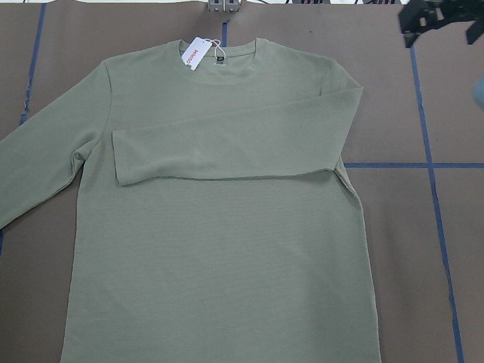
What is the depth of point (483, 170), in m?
0.897
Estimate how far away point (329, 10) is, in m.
1.037
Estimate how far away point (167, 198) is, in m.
0.868
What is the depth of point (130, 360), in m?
0.765
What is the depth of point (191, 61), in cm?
97.9
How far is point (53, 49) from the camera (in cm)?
98.4
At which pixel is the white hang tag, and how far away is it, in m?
(197, 50), 0.984 m
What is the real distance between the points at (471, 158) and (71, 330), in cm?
80.3
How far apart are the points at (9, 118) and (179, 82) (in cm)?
34.7
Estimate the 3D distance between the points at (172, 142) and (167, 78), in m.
0.155
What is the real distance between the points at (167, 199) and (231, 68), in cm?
32.1
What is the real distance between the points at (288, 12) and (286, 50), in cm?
11.0
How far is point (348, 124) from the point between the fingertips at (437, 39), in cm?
26.7
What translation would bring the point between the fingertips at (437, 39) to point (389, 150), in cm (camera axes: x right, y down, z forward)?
1.0, 12.2, 24.3
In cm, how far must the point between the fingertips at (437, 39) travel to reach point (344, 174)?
28.8
